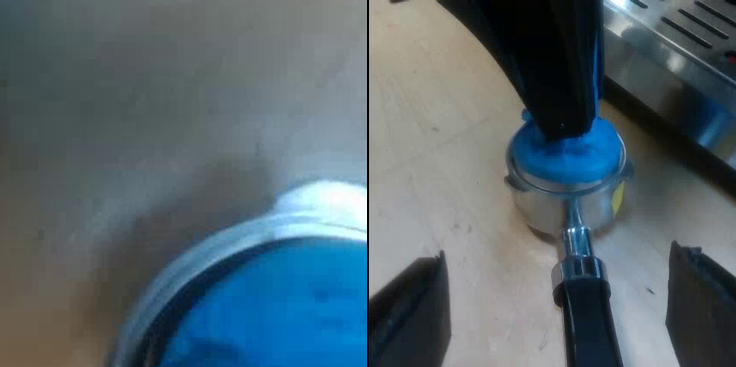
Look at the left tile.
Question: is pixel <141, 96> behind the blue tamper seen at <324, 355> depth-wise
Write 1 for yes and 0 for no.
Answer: 1

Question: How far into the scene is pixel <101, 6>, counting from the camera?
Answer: It's 18.3 cm away.

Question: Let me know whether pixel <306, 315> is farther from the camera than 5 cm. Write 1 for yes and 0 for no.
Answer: 1

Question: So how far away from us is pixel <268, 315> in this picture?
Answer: Pixel <268, 315> sits about 12.0 cm away.

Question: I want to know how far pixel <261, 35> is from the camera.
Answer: That's 18.6 cm.

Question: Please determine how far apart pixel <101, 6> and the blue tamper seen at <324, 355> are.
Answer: 9.3 cm or so.

